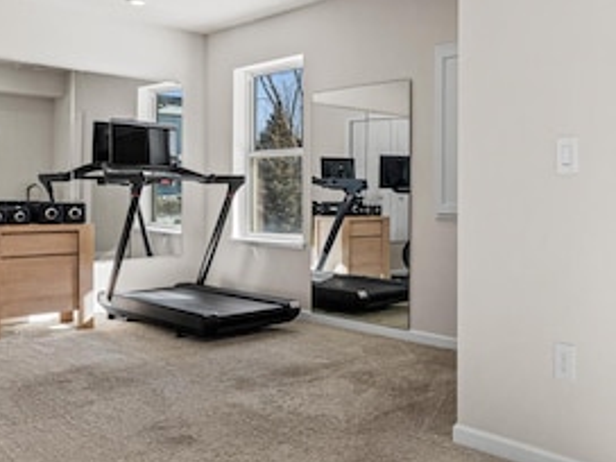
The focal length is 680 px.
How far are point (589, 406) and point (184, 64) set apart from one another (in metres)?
5.05

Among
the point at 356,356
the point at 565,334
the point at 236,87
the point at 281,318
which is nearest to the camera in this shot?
the point at 565,334

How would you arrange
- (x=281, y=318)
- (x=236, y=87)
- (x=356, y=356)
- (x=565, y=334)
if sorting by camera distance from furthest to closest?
(x=236, y=87), (x=281, y=318), (x=356, y=356), (x=565, y=334)

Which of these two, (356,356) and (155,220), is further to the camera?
(155,220)

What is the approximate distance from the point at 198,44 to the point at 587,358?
5.08m

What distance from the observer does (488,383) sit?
2.58 m

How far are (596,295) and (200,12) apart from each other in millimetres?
4356

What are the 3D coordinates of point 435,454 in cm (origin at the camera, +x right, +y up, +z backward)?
(50, -85, -258)

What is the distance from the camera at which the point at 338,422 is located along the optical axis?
3.00 m

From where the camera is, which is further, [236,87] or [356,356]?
[236,87]

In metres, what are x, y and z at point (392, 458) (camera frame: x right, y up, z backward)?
(0.33, -0.85, -2.57)

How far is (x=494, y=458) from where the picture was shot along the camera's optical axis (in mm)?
2513

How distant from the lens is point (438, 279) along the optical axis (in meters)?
4.32

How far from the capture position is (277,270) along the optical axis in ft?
18.8

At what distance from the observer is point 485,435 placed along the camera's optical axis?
258cm

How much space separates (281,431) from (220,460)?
35 cm

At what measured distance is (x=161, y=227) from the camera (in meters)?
6.33

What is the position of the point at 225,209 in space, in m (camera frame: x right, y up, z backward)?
(-0.64, 0.18, -5.72)

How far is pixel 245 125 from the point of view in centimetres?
612

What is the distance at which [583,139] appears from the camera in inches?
87.4

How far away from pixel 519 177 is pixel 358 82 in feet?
8.67

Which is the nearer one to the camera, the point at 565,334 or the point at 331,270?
the point at 565,334

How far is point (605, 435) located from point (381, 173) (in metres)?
2.84
